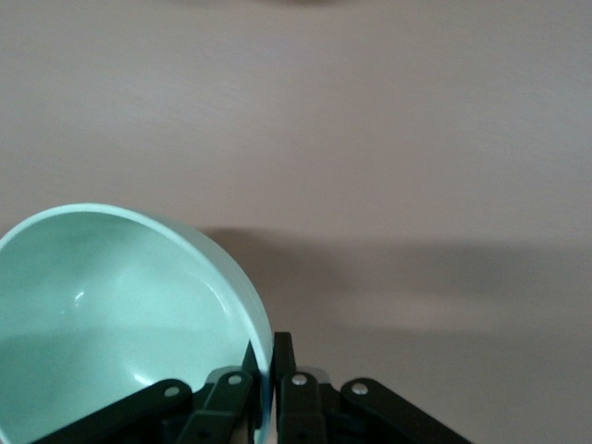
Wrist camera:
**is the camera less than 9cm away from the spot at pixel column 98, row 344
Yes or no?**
No

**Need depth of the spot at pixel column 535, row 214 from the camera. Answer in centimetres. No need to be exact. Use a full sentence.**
From the viewpoint of this photo, the spot at pixel column 535, row 214 is 20cm away.

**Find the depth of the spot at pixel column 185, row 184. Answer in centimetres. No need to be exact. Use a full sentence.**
Seen from the camera, the spot at pixel column 185, row 184 lies at a depth of 21cm.

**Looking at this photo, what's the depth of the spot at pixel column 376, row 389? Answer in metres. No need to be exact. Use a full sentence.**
The spot at pixel column 376, row 389 lies at roughly 0.11m from the camera.

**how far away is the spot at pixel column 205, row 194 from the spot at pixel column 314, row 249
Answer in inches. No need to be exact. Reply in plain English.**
Straight-line distance, the spot at pixel column 314, row 249 to the spot at pixel column 205, row 194: 3in.

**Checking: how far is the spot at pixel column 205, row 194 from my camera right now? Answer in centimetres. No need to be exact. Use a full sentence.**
The spot at pixel column 205, row 194 has a depth from the camera of 21cm.

